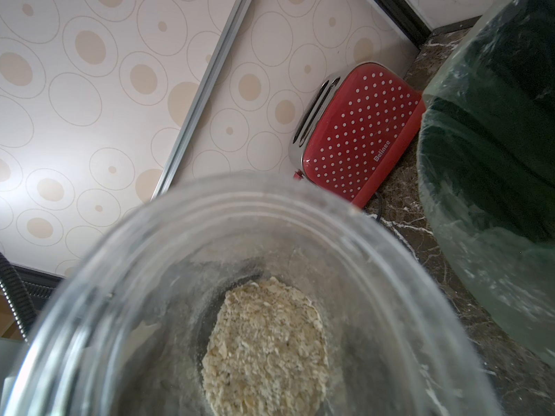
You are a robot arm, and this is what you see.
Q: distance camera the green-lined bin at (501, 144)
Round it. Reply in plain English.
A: Close to 22 centimeters.
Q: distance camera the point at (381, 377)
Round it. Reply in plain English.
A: Close to 7 centimeters.
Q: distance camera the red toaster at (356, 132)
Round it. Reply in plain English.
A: Close to 49 centimeters.
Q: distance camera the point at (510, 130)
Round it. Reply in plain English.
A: Close to 22 centimeters.
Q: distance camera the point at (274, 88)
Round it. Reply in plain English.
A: Close to 60 centimeters.
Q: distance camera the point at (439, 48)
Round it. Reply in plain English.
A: Close to 56 centimeters.
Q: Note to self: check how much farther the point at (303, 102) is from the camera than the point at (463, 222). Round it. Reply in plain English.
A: About 48 centimeters further away.
